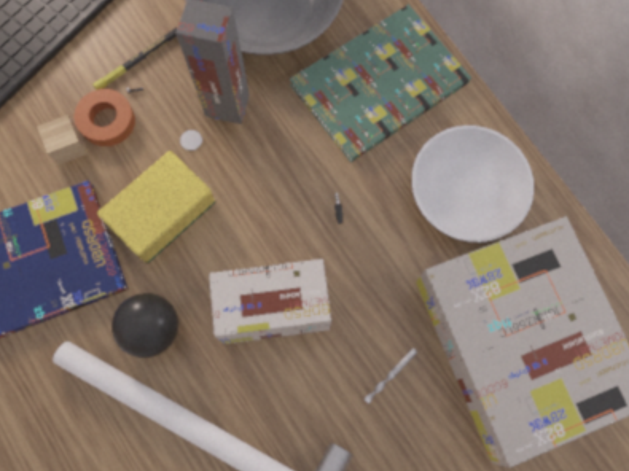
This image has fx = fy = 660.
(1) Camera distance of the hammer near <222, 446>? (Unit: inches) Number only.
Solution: 26.2
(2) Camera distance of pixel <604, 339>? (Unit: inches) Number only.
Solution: 25.8
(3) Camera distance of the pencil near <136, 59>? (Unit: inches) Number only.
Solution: 31.4
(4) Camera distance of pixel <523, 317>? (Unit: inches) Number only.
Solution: 26.1
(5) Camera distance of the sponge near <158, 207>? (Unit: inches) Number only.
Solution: 28.2
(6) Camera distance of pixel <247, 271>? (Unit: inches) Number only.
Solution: 26.2
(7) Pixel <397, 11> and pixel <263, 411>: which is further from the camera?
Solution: pixel <397, 11>
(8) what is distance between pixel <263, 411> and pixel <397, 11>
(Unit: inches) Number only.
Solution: 19.7
